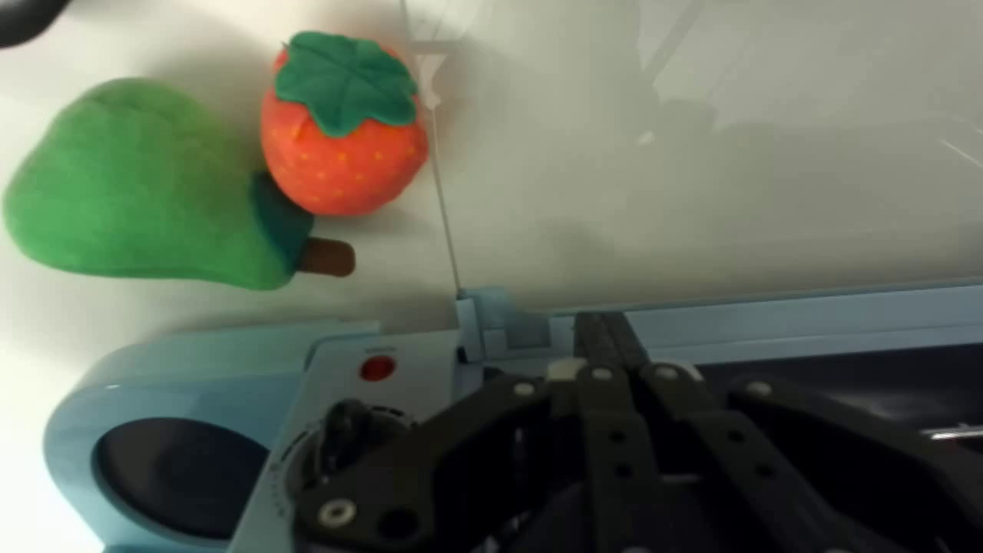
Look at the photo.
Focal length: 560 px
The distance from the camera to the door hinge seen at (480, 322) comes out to 20.8 centimeters.
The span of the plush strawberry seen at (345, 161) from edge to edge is 4.6 centimeters.
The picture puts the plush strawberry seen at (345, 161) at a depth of 16.0 centimeters.
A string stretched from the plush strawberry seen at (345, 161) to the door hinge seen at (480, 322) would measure 7.8 centimeters.
